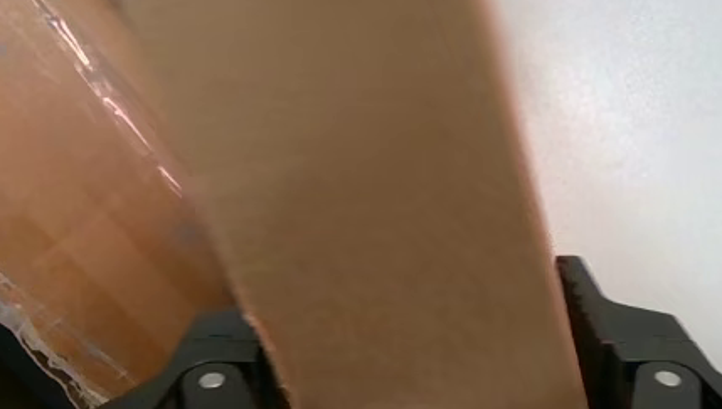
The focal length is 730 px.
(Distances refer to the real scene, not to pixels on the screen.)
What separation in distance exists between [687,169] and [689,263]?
5.4 cm

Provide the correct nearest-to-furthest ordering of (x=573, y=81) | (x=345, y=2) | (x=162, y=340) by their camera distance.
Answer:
(x=345, y=2)
(x=162, y=340)
(x=573, y=81)

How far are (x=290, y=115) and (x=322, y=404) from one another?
0.053 metres

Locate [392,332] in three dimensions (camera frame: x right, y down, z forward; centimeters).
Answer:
(0.6, 2.3, 12.7)

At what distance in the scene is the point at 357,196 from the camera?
120 mm

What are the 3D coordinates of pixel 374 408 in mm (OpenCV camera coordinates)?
(2, 38, 132)

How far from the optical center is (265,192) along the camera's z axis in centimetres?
12.1

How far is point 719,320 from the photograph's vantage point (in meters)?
0.402

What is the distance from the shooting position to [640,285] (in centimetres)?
39.6

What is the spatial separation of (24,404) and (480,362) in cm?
40.6

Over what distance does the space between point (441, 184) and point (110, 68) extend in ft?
0.695

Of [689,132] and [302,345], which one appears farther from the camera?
[689,132]

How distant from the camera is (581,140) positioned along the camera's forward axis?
36.6 centimetres

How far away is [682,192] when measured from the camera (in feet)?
1.227

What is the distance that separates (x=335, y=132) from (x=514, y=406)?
0.059 meters

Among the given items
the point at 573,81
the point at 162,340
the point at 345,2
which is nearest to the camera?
the point at 345,2

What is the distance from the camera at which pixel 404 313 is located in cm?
12.6

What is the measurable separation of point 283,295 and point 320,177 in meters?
0.022

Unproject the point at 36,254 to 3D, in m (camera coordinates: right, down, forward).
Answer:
(-0.083, 0.013, 0.187)

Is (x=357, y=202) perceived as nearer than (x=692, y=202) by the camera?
Yes

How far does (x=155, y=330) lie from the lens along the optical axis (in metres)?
0.211

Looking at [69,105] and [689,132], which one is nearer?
[69,105]

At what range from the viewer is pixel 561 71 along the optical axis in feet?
1.157
